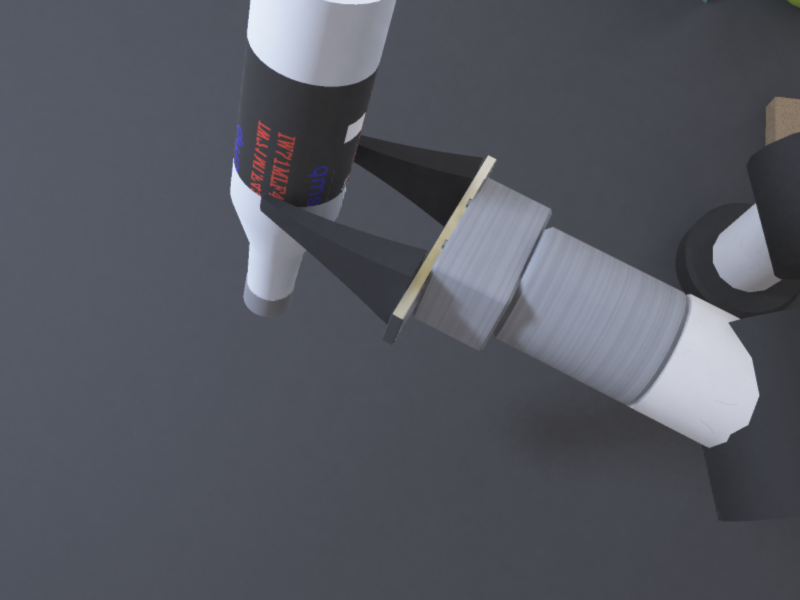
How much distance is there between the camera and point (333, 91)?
342 mm

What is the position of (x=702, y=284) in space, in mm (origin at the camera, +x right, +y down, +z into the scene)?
(270, -14, 708)

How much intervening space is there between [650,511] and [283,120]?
0.507 metres

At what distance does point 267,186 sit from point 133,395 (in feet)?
1.316

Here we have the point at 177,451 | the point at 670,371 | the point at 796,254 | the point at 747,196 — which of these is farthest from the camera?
the point at 747,196

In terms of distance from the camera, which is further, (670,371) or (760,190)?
(760,190)

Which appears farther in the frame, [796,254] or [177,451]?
[177,451]

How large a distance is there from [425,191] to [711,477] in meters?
0.206

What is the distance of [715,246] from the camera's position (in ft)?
2.331

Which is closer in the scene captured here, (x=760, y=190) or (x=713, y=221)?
(x=760, y=190)

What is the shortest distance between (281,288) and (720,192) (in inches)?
19.37

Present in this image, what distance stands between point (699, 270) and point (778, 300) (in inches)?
2.87

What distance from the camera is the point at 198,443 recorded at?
707mm

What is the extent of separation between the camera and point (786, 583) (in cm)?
67.6

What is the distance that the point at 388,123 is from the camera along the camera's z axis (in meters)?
0.788

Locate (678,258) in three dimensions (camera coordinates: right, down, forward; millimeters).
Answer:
(259, -39, 738)

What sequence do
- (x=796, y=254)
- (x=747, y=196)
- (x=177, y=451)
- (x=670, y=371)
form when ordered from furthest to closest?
(x=747, y=196), (x=177, y=451), (x=796, y=254), (x=670, y=371)

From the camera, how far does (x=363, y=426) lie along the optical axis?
0.711 m

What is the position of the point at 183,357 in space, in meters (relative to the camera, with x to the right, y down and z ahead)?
(-0.198, 0.053, 0.727)

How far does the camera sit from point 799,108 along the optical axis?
0.766 meters

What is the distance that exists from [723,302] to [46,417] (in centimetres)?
61.4

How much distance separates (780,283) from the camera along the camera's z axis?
70.8 centimetres

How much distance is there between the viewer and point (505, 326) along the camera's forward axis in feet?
1.257
